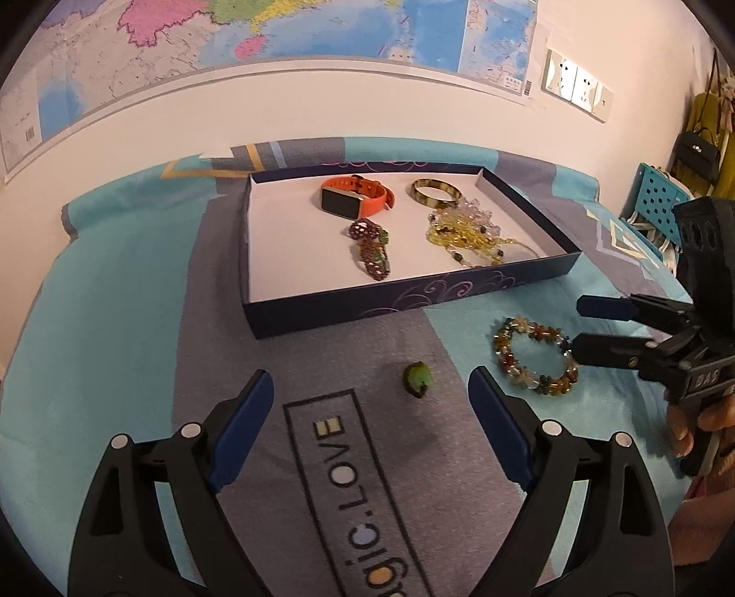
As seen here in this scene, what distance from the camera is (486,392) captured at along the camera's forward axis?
0.311 ft

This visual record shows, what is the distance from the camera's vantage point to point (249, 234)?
0.226 m

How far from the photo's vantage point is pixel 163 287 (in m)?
0.180

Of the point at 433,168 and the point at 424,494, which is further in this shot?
the point at 433,168

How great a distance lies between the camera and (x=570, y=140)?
0.407m

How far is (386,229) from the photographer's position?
25.0 cm

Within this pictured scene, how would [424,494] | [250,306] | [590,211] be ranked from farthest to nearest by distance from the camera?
[590,211], [250,306], [424,494]

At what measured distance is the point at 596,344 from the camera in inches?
4.47

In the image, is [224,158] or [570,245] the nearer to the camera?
[570,245]

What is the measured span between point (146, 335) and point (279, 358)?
10.3 centimetres

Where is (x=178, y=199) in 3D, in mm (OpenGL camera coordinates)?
(-245, 123, -284)

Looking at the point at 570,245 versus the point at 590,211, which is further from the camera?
the point at 590,211

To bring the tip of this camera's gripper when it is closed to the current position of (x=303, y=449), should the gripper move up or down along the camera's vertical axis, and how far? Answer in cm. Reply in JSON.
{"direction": "down", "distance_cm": 4.0}

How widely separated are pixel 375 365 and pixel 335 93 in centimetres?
32.1

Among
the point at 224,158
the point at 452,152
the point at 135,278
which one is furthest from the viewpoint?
the point at 452,152

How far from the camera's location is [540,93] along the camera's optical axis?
32.8 centimetres

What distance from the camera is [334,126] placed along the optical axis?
316 millimetres

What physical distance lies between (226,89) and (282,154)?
0.117 meters

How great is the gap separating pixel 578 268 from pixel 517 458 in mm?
277

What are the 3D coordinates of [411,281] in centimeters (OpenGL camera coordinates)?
(2.4, 0.8, -16.5)

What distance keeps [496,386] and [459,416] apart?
0.056 metres

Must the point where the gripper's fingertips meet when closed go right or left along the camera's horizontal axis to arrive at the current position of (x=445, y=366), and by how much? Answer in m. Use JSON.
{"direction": "right", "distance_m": 0.046}

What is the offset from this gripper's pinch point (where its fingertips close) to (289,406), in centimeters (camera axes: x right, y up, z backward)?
(-4.2, -2.3, -0.4)

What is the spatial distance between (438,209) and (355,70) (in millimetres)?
210

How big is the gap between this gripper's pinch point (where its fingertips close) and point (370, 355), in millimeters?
32

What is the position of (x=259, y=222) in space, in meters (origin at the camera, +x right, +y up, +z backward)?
(-0.102, 0.067, -0.240)

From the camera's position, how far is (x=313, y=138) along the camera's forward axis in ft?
1.017
